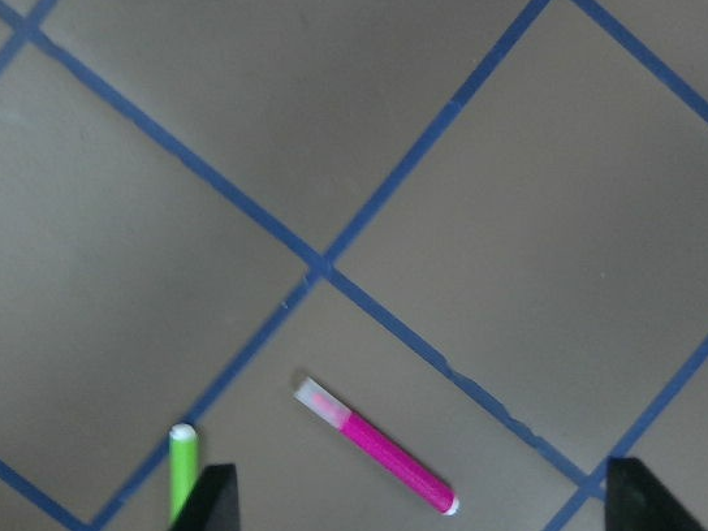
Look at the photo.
Depth estimate for the spot at pixel (601, 326), please. Measure in mm.
403

Is the spot at pixel (167, 167) nearer than 200 millimeters to the camera or not?
No.

Estimate the distance between the camera and the spot at pixel (156, 518). Measure in mm.
413

How far off is the spot at pixel (503, 237) from whoever took this picture? Measure in mm.
397

i need the depth for the spot at pixel (3, 96)
Measure in mm.
387

Could you work out the distance between the spot at pixel (156, 518) and the spot at pixel (601, 326)? Measure in mm.
326

Say the depth of the spot at pixel (482, 522). Measure in mm.
415

Any idea how far the spot at pixel (482, 522) is from the spot at pixel (3, 96)? Measure in mm.
420

